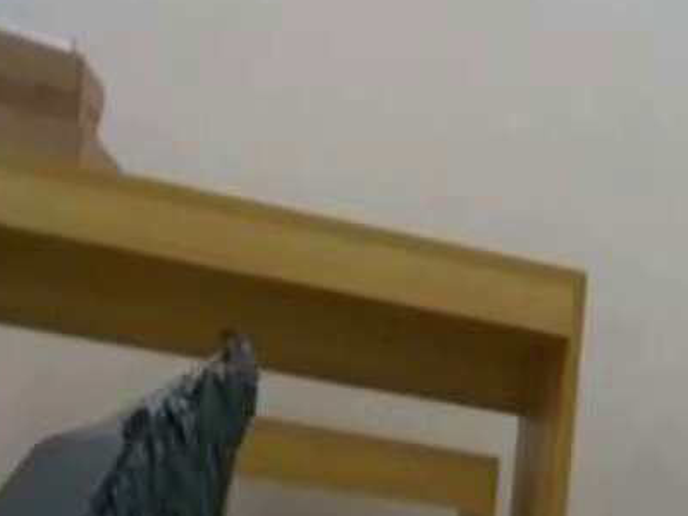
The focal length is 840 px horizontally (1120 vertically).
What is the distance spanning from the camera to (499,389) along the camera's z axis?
1.926 m

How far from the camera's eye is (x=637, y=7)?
7.649 feet

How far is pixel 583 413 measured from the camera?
2.209 m

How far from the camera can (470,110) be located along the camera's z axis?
2286 mm

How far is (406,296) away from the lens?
1604 mm

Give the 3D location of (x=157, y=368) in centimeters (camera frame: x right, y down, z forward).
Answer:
(-44.5, 21.1, 218.5)

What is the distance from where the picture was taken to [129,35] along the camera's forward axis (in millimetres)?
2285

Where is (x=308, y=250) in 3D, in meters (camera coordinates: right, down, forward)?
(-0.058, -0.008, 1.611)

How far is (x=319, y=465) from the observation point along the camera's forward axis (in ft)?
5.568

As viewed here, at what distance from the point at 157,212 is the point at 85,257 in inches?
14.34

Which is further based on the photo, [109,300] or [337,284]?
[109,300]

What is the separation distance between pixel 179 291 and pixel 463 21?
3.124 feet

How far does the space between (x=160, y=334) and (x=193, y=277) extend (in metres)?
0.114

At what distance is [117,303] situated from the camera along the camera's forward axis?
75.25 inches

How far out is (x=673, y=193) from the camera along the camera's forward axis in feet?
7.482

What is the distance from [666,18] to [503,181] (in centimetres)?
62.0

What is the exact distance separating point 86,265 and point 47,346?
386 mm

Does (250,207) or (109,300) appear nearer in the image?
(250,207)

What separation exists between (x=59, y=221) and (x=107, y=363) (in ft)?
2.180

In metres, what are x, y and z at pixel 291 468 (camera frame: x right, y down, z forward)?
(-0.100, 0.316, 1.692)
